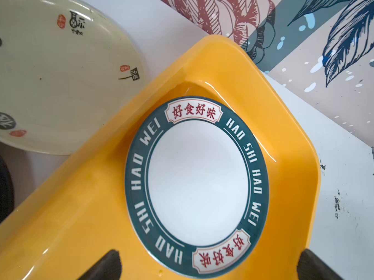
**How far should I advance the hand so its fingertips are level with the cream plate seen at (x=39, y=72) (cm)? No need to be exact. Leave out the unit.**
13

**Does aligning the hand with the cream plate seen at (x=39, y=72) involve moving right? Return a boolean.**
False

